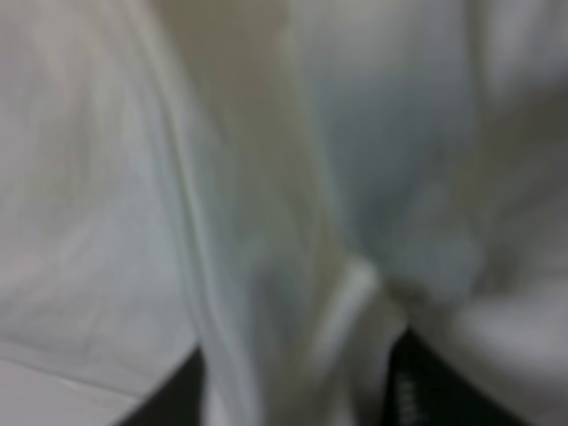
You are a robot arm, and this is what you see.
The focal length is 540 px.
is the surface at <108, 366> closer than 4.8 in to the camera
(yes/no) no
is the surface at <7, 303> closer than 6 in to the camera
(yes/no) no
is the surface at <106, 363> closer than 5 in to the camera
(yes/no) no
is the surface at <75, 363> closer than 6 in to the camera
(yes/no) no
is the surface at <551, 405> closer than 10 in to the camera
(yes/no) yes
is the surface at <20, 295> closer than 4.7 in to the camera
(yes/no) no
